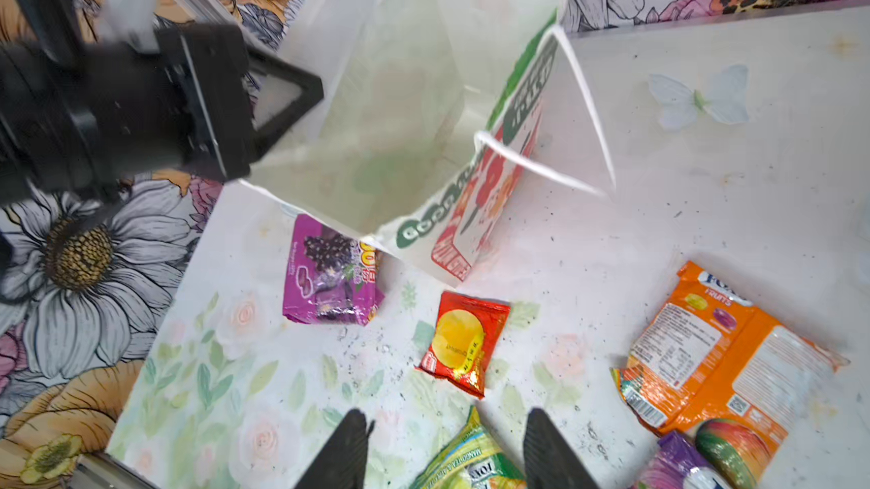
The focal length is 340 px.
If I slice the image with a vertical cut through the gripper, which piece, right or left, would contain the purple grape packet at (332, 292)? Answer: left
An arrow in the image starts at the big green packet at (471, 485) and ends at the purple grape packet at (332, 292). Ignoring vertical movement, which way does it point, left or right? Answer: left
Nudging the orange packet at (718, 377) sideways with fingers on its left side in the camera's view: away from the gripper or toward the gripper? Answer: away from the gripper
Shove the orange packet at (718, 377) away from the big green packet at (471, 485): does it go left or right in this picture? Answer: right
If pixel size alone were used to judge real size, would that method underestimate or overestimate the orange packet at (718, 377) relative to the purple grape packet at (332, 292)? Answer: overestimate
